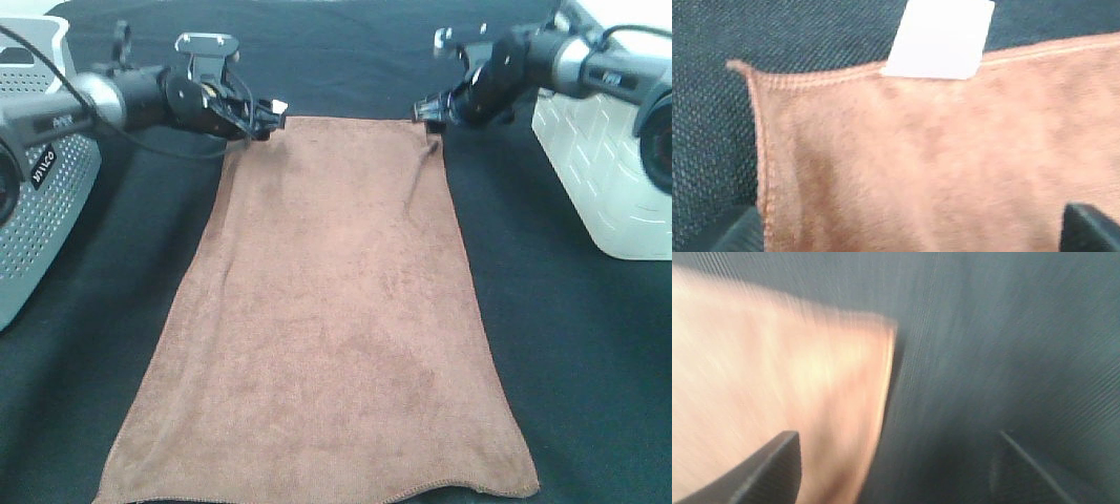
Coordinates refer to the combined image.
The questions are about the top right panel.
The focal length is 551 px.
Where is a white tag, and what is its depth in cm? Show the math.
Position in the image: (938, 33)
Opposite edges: (898, 27), (982, 50)
Size in the image = √((982 - 898)² + (50 - 27)²) = 87 px
Real size ≈ 3.2 cm
Depth = focal length × real size / size in the image = 551 × 3.2 / 87 = 20.3 cm
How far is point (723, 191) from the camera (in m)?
0.17
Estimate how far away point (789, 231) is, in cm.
15.8
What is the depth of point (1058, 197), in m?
0.17
